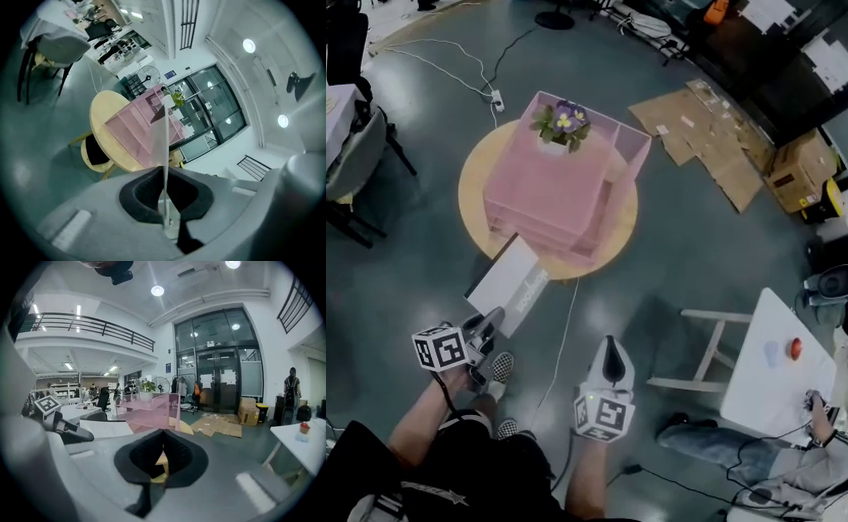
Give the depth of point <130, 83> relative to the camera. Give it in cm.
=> 280 cm
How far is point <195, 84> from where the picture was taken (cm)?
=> 296 cm
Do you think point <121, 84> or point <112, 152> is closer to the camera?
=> point <112, 152>
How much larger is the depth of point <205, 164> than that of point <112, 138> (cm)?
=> 273 cm
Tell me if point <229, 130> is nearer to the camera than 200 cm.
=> no
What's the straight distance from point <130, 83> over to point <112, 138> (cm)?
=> 339 cm
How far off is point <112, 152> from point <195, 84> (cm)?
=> 377 cm
